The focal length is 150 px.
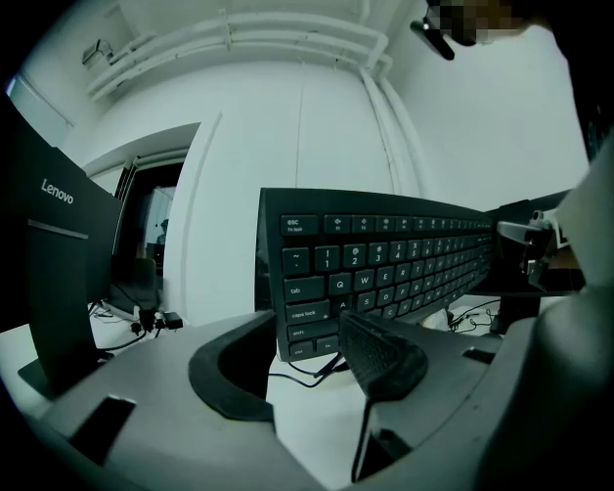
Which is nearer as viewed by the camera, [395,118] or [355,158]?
[355,158]

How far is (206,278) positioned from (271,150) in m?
0.643

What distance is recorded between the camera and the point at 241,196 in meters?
0.580

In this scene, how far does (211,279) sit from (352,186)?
2.425 ft

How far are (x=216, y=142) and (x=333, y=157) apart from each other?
2.004 ft

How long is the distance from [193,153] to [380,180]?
3.170 feet

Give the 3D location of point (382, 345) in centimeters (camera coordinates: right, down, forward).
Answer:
(3.3, 4.4, 5.3)

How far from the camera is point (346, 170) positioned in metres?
0.666

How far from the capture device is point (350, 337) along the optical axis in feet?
0.265

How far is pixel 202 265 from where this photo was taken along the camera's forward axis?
1.712 ft

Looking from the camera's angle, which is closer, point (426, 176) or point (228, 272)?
point (228, 272)

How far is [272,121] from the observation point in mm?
648

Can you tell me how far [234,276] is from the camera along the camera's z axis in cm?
53.4

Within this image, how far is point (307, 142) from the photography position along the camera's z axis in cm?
65.9

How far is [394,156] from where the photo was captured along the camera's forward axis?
0.632 m

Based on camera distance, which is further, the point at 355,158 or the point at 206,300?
the point at 355,158

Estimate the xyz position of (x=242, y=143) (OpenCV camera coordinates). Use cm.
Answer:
(-31.9, -50.7, 61.0)

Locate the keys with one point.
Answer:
(383, 272)
